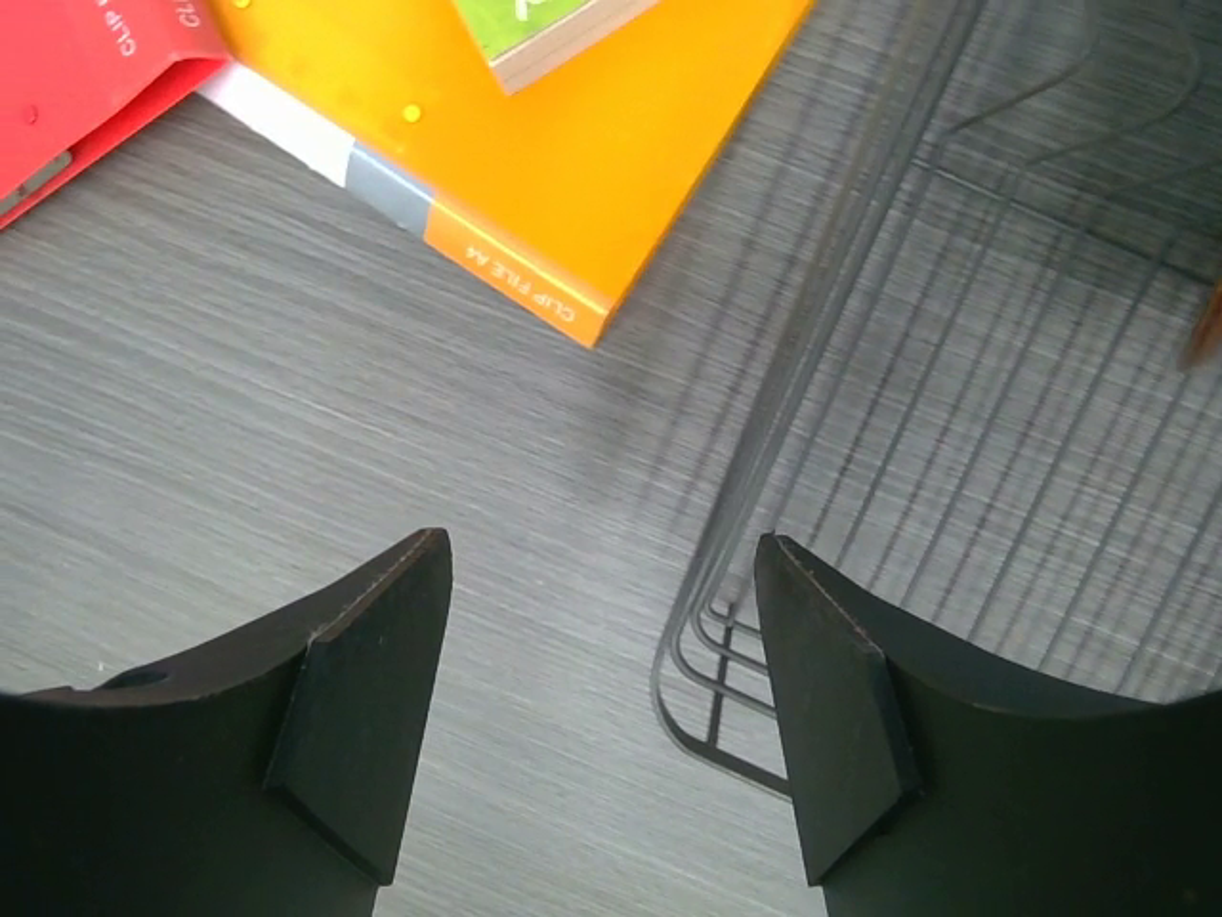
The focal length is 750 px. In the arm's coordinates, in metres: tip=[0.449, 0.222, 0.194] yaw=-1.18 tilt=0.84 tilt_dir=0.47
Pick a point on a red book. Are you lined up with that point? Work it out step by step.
Red book: at (90, 67)
Spot straight below the gripper: (643, 486)
Error right in the image ≈ -0.220 m
Error up in the image ≈ 0.166 m
Image right, in the arm's axes = (cos(yaw), sin(yaw)) = (cos(-1.18), sin(-1.18)) = (0.381, -0.925)
Image up, in the arm's axes = (-sin(yaw), cos(yaw)) = (0.925, 0.381)
Move = error right · image right + error up · image up = -0.220 · (0.381, -0.925) + 0.166 · (0.925, 0.381) = (0.070, 0.267) m
New position = tip + move = (0.449, 0.222) + (0.070, 0.267) = (0.519, 0.489) m
Distance to move = √(0.070² + 0.267²) = 0.276 m
Lined up (within 0.02 m)? 0.276 ≥ 0.02, so no
